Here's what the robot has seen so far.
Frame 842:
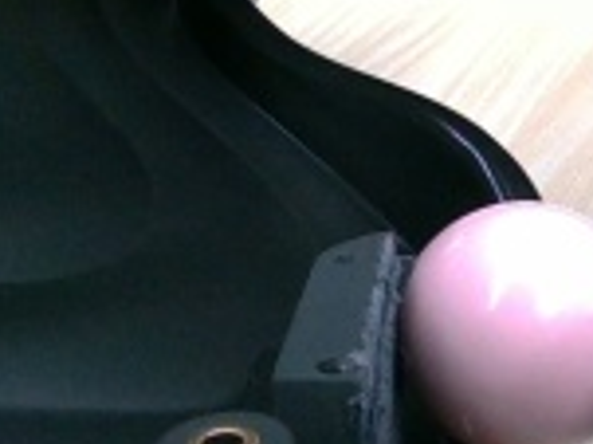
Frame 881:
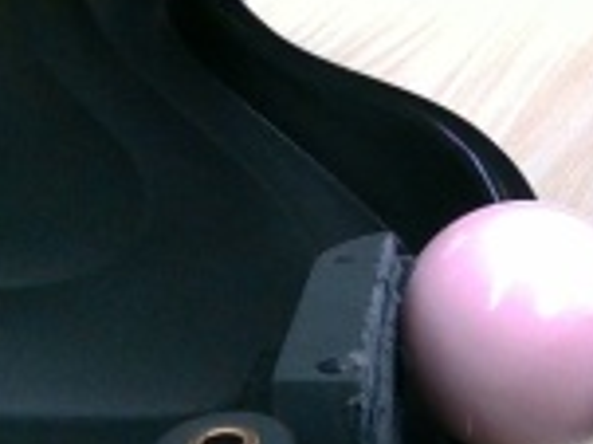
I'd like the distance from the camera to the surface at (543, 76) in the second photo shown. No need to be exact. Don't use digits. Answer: thirty-seven centimetres
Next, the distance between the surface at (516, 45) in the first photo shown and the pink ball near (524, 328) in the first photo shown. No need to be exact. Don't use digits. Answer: thirty-two centimetres
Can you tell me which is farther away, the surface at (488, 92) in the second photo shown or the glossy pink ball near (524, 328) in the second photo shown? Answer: the surface at (488, 92) in the second photo shown
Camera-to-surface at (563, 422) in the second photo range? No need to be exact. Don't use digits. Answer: nine centimetres
